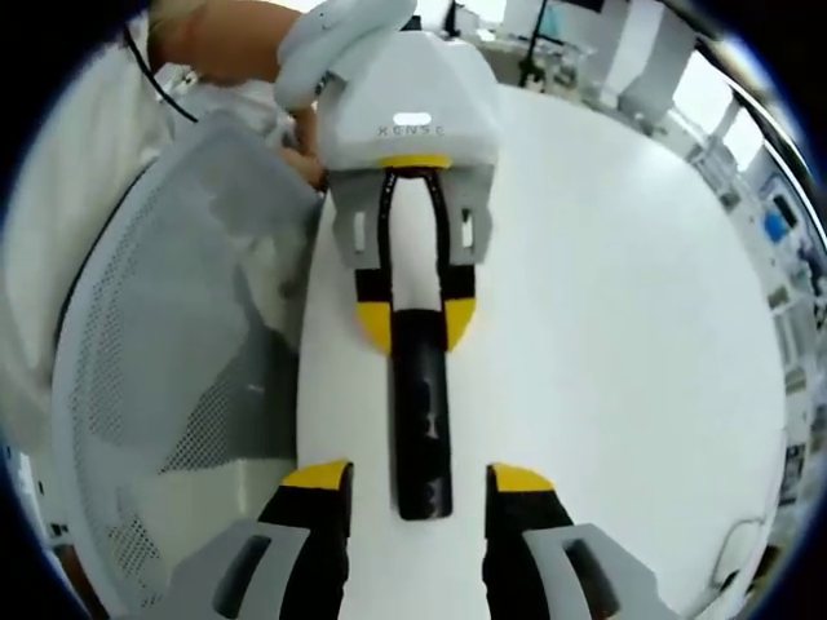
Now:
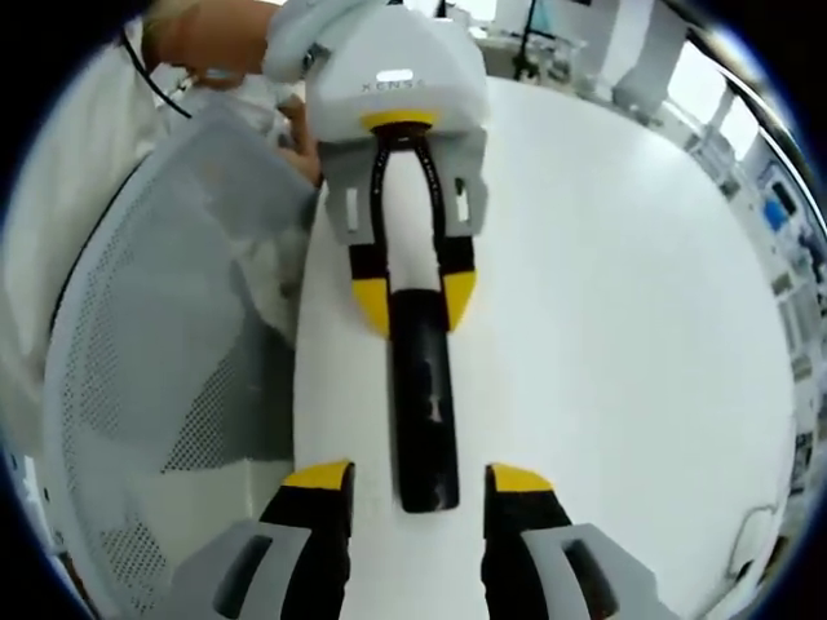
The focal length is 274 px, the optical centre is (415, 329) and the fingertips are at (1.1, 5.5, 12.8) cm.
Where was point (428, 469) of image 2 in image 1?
[424, 480]
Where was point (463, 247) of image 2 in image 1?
[465, 275]
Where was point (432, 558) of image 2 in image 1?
[427, 559]
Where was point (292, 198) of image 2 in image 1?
[296, 206]
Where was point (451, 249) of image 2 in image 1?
[454, 276]
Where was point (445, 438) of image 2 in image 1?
[441, 451]
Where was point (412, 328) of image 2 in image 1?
[413, 348]
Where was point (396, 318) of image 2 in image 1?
[397, 337]
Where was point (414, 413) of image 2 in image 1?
[412, 429]
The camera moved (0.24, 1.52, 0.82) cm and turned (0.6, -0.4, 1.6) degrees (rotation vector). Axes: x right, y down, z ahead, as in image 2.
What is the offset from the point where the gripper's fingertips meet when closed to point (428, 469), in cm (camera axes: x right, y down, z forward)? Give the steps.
Match in image 1: (424, 480)
Lens distortion: too large to triangulate
Estimated depth ≈ 16.2 cm
Right of the camera ≈ 0.8 cm
Down from the camera ≈ 9.2 cm
From the fingertips = (right, down, depth) − fingertips = (0.8, 9.2, 16.2) − (1.1, 5.5, 12.8) = (-0.3, 3.7, 3.4) cm
Would closing now pinch that exact spot? no
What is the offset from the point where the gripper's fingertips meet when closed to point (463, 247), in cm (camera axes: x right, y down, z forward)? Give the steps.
Match in image 1: (465, 275)
Lens distortion: too large to triangulate
Estimated depth ≈ 15.8 cm
Right of the camera ≈ 2.9 cm
Down from the camera ≈ -4.9 cm
From the fingertips = (right, down, depth) − fingertips = (2.9, -4.9, 15.8) − (1.1, 5.5, 12.8) = (1.8, -10.4, 3.0) cm
Would closing now pinch that exact spot? no
